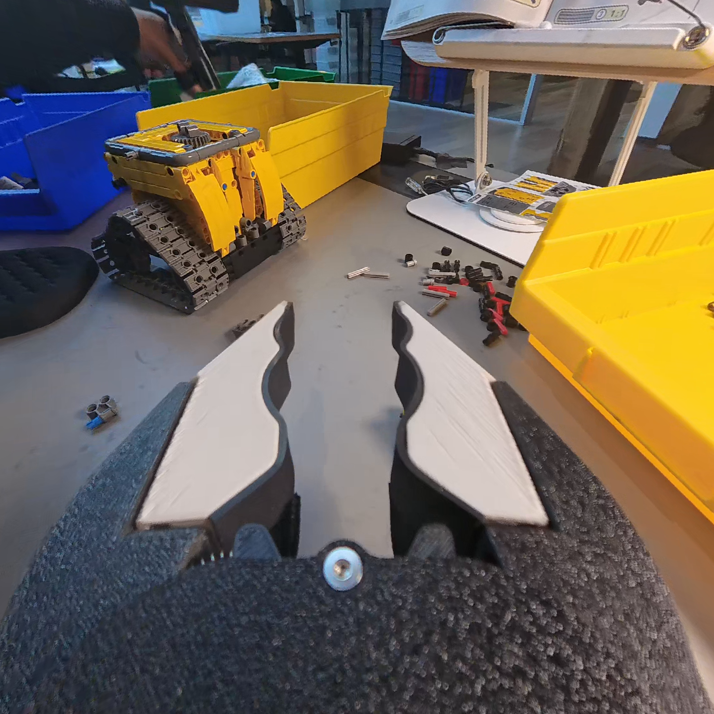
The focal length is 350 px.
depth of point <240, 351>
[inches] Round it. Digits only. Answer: 4
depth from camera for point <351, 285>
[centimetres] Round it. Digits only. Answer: 32
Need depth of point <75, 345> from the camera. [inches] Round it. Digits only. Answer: 10
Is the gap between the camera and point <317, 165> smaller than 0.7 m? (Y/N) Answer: Y
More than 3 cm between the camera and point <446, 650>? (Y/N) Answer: Y
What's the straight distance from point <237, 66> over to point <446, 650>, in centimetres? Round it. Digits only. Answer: 425
